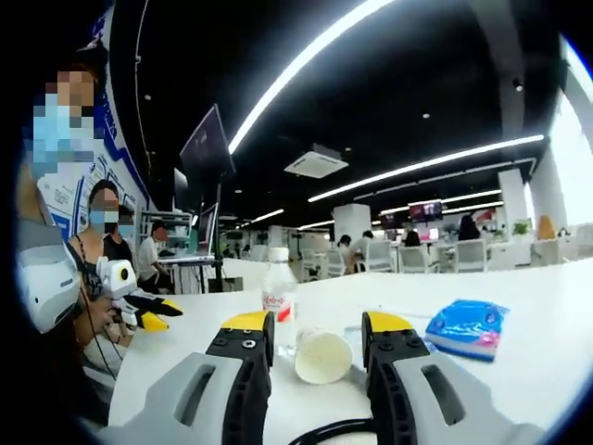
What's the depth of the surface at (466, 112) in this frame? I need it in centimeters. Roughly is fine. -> About 203 cm from the camera.
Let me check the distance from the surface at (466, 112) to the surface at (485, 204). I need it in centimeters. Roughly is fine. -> Around 303 cm, point to point.
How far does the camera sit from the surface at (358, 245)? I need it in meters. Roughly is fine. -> I'd say 3.40 m.
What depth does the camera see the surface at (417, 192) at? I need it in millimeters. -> Around 4949 mm.
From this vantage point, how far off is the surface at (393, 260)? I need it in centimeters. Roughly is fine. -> I'd estimate 313 cm.
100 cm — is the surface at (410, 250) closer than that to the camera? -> no
